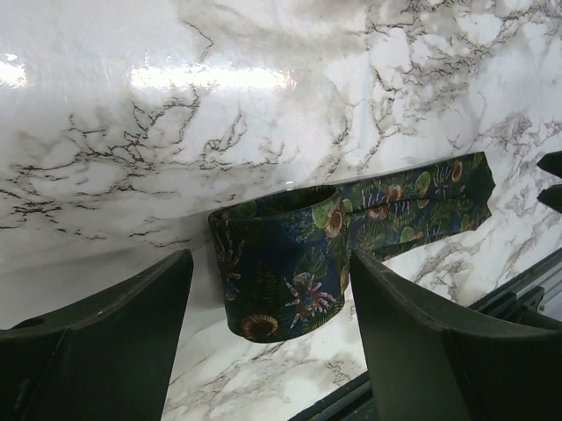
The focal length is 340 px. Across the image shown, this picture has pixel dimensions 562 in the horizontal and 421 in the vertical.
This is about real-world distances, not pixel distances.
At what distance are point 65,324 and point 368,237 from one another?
0.645 feet

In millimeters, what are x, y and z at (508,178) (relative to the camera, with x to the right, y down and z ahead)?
(260, -42, 393)

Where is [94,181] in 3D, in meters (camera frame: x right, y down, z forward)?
(-0.080, -0.014, 0.144)

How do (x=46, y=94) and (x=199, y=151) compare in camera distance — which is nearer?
(x=46, y=94)

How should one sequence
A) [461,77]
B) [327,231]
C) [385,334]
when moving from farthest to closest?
[461,77], [327,231], [385,334]

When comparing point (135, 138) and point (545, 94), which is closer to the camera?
point (135, 138)

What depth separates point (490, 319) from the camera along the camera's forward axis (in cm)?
7.5

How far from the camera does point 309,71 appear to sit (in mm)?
197

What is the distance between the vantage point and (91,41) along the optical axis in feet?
0.435

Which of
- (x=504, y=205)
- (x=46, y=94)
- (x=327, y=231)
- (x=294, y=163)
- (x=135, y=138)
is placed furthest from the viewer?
(x=504, y=205)

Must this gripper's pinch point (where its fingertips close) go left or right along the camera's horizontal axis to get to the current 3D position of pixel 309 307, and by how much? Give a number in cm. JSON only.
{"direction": "right", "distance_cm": 1.9}

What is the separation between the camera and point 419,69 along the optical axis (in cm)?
25.5

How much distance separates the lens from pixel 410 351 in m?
0.080

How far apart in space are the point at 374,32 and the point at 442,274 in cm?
24.3

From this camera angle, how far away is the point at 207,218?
0.179m

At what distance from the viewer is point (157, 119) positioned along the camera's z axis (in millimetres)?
153

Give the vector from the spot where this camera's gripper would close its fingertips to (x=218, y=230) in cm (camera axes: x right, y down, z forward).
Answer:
(-2.3, -1.2, 0.6)

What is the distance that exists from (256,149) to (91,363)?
135 millimetres

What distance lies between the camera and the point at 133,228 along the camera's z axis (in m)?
0.158

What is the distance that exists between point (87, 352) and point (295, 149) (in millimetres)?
155

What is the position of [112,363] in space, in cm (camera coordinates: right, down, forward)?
(-4.1, 3.6, 8.3)

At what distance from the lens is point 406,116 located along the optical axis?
0.844 feet

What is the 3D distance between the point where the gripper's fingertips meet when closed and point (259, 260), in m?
0.006

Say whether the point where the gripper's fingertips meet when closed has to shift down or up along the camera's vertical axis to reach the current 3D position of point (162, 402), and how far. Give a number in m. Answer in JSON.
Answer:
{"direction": "down", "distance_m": 0.046}

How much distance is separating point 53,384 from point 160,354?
0.173 feet

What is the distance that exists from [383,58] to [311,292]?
0.165 meters

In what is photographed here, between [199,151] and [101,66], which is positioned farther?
[199,151]
